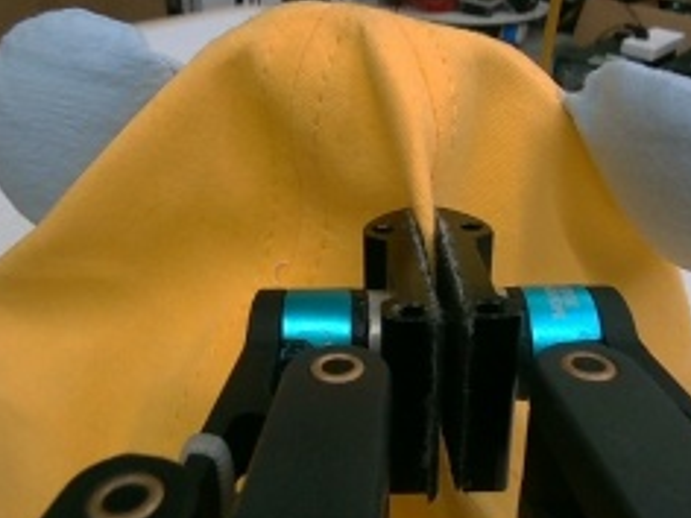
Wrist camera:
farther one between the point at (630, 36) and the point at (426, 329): the point at (630, 36)
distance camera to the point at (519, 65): 6.2 inches
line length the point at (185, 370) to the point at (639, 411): 4.2 inches
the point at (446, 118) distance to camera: 5.8 inches
